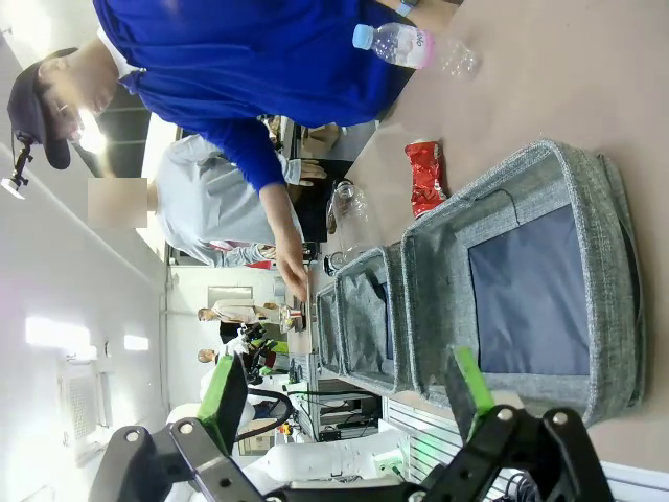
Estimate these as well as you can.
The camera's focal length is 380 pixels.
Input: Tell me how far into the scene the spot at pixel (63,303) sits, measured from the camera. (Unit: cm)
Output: 227.8
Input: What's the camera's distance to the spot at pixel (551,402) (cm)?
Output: 31.2
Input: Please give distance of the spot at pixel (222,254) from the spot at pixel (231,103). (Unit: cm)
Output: 87.2
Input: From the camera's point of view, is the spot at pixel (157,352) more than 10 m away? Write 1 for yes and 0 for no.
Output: 0
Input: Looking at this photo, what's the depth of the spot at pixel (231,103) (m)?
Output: 0.664
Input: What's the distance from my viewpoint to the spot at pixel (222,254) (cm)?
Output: 145.1
